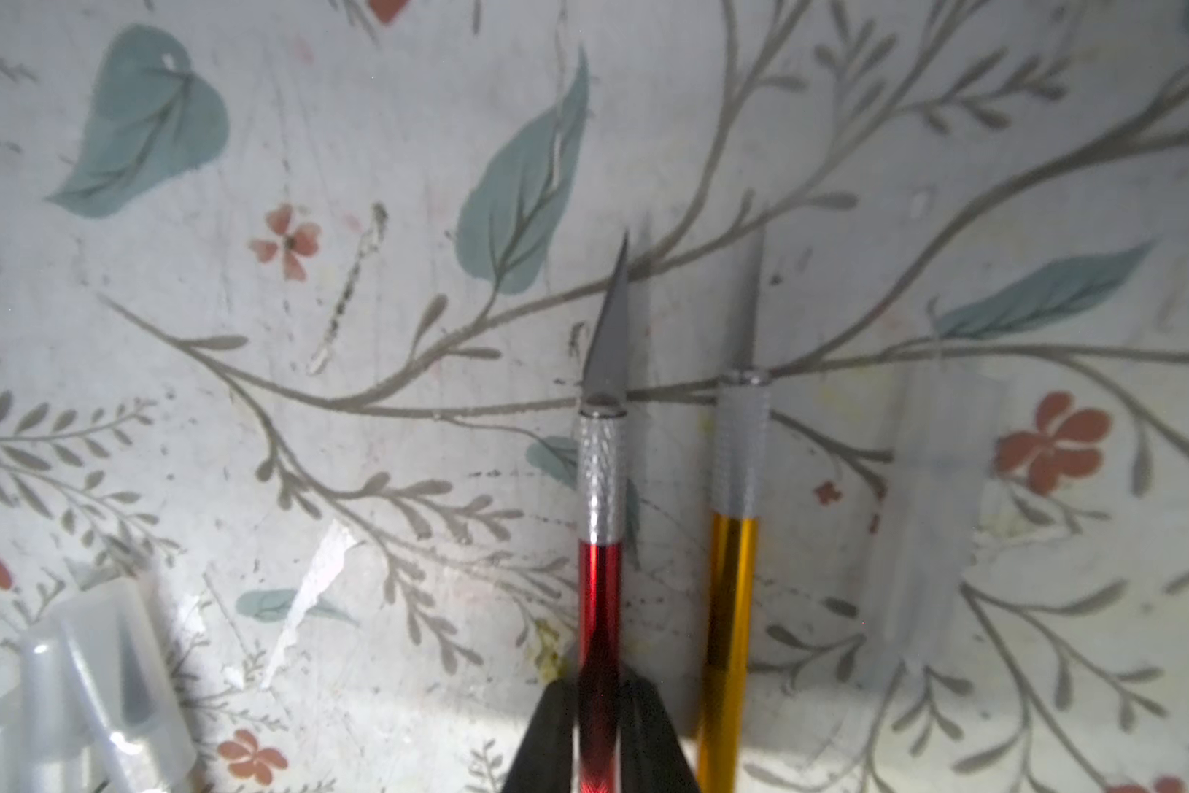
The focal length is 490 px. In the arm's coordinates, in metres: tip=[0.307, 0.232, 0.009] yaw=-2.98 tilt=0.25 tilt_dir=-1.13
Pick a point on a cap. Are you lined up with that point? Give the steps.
Cap: pixel (118, 661)
Where the gripper would land: (608, 709)
Gap right in the picture ≈ -0.092 m
Gap up in the picture ≈ 0.010 m
Picture right, in the arm's axes = (cos(yaw), sin(yaw)) = (cos(-2.98), sin(-2.98)) = (-0.987, -0.161)
Picture up, in the arm's axes = (-sin(yaw), cos(yaw)) = (0.161, -0.987)
Move = gap right × picture right + gap up × picture up = -0.092 × (-0.987, -0.161) + 0.010 × (0.161, -0.987) = (0.092, 0.005) m
Goal = tip + move = (0.307, 0.232) + (0.092, 0.005) = (0.399, 0.237) m
Length of the move = √(0.092² + 0.005²) = 0.092 m
Lined up (within 0.02 m)? 0.092 ≥ 0.02, so no
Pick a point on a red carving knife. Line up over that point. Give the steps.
Red carving knife: pixel (605, 372)
Where the gripper would land: (608, 709)
Gap right in the picture ≈ 0.000 m
Gap up in the picture ≈ 0.061 m
Picture right, in the arm's axes = (cos(yaw), sin(yaw)) = (cos(-2.98), sin(-2.98)) = (-0.987, -0.161)
Picture up, in the arm's axes = (-sin(yaw), cos(yaw)) = (0.161, -0.987)
Move = gap right × picture right + gap up × picture up = 0.000 × (-0.987, -0.161) + 0.061 × (0.161, -0.987) = (0.010, -0.060) m
Goal = tip + move = (0.307, 0.232) + (0.010, -0.060) = (0.317, 0.172) m
Length of the move = √(0.010² + (-0.060)²) = 0.061 m
Lined up to begin with (within 0.02 m)? 0.061 ≥ 0.02, so no
